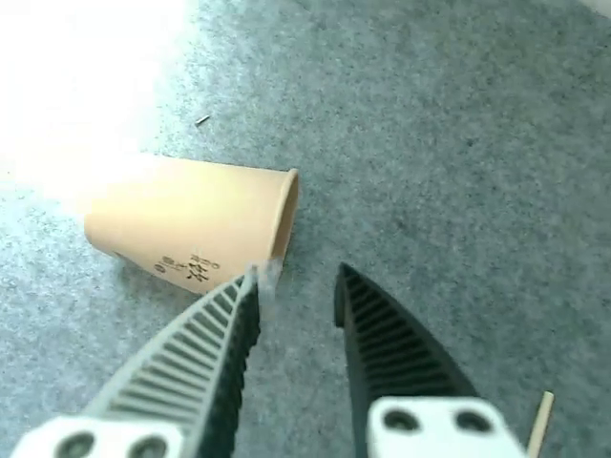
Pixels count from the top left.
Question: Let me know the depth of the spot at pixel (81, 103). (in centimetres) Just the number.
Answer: 26.9

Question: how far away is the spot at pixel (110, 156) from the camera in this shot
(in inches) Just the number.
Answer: 10.5

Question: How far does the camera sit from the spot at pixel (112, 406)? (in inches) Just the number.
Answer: 3.3

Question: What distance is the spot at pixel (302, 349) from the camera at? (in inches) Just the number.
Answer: 10.0

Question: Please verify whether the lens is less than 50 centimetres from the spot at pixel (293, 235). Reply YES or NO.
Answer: YES

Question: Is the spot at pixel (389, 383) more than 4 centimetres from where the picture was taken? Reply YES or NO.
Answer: YES

